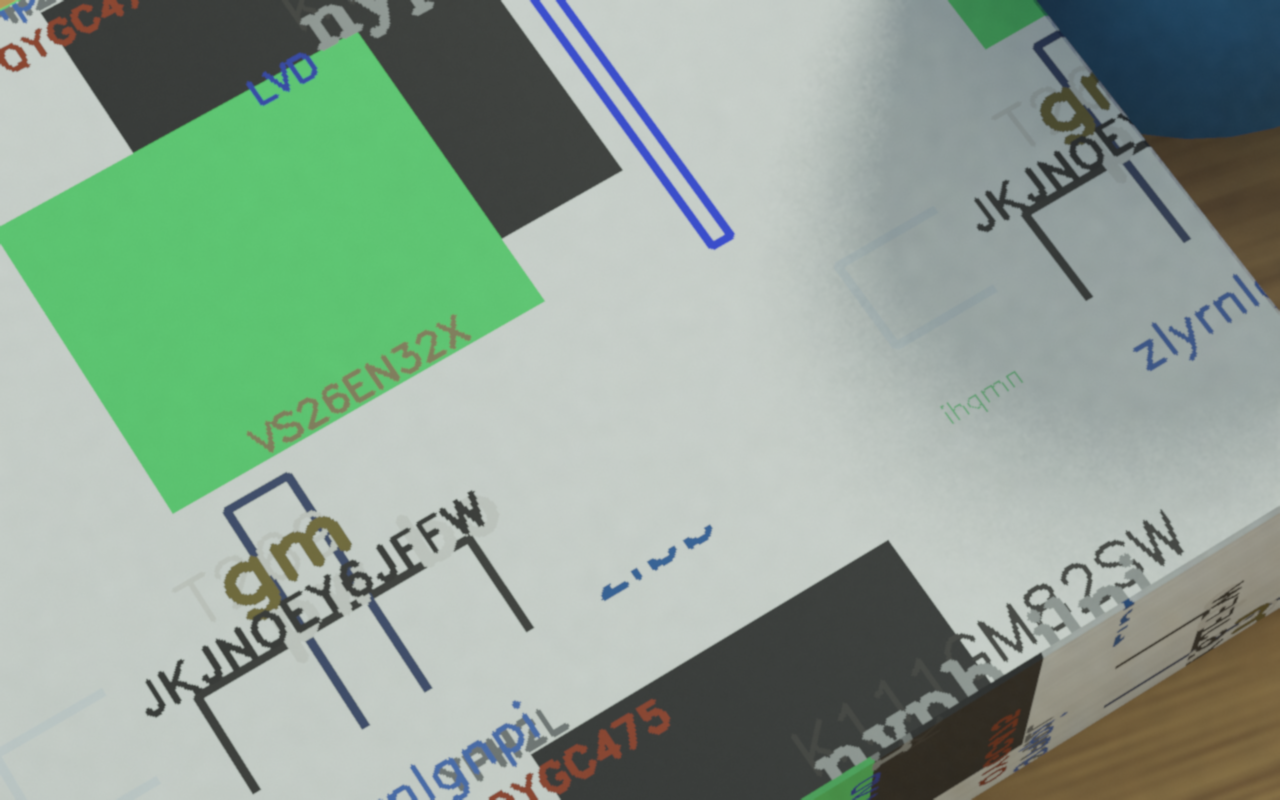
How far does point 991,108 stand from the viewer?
63.9cm

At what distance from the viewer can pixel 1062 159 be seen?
635 mm

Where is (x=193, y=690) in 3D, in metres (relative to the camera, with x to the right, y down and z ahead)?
(-0.067, 0.044, 0.598)

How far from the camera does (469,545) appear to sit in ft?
1.994

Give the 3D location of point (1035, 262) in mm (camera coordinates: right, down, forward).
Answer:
(63, -22, 627)

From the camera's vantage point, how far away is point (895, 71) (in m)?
0.642

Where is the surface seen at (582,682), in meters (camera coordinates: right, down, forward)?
(-0.009, 0.043, 0.598)

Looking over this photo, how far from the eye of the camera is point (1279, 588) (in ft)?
2.129

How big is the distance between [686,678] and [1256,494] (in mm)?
93

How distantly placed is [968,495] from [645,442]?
5.1cm

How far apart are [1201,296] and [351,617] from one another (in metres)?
0.143

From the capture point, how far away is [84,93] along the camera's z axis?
64.1 cm

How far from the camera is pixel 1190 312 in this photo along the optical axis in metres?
0.624

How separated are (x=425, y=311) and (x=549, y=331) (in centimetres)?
2.0

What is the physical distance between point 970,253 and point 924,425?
31 mm

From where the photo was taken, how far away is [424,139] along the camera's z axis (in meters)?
0.637

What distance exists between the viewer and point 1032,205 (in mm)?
632

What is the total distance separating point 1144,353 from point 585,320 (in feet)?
0.288

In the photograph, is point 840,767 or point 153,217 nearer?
point 840,767
